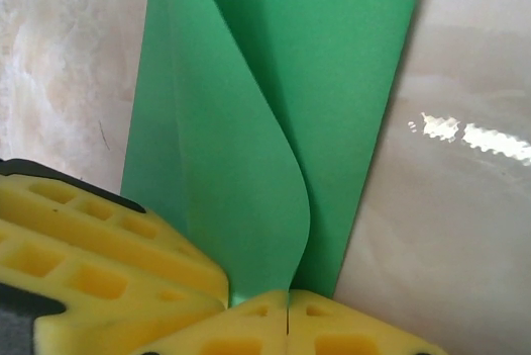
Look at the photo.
> What's the end-effector-frame vertical offset between the gripper's line and the green sheet at (269, 64)?
Up: 5.2 cm
> Distance the end effector must still advance to come level with the green sheet at (269, 64)?
2.6 cm
> What left-right shift would put the TCP in line with the green sheet at (269, 64)?
Left: 0.5 cm
